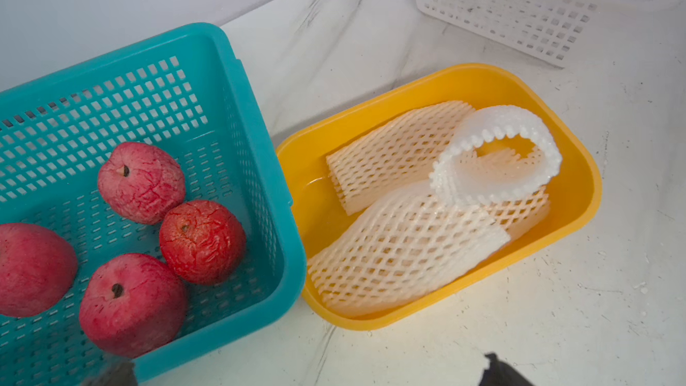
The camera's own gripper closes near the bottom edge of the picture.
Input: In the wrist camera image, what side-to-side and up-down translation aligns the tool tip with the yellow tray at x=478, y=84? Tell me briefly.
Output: Translate 15.4 cm right and 1.9 cm up.
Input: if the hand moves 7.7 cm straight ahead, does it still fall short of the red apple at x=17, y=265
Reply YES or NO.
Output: YES.
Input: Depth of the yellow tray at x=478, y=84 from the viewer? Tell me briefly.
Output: Estimated at 32.6 cm.
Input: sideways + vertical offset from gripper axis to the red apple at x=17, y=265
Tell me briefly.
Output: Move 23.5 cm left and 9.0 cm down.
